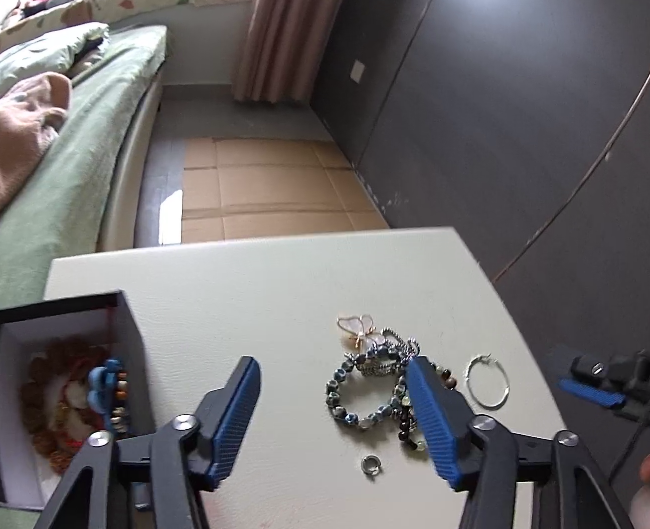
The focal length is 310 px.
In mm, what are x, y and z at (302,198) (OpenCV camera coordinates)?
(-76, -225, 1038)

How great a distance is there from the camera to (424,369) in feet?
0.334

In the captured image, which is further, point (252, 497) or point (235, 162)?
point (235, 162)

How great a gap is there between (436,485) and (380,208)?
101.5cm

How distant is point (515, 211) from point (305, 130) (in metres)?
1.090

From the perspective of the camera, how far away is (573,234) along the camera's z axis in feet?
1.540

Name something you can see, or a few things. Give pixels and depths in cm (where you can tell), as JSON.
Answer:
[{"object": "green bed", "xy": [81, 160], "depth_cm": 29.2}, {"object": "thin silver hoop", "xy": [488, 381]}, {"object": "black box", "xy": [61, 315]}, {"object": "small ring", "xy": [371, 464]}, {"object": "pale table", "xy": [280, 285], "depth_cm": 24.5}]

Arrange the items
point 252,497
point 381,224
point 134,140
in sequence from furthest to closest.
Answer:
point 381,224 → point 134,140 → point 252,497

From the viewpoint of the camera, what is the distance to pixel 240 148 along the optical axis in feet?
3.789

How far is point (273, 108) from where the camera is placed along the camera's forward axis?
58.34 inches

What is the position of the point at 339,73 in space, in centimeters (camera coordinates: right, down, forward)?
(6.4, -91.1, 126.0)

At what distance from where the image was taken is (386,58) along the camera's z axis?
0.946 m

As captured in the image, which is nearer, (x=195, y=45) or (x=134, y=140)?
(x=134, y=140)

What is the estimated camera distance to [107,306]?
14.0 cm

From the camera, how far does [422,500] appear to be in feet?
0.519

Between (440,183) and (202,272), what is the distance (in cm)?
76.2

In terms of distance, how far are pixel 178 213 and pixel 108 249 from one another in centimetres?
46.3

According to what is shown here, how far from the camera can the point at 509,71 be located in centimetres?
53.3
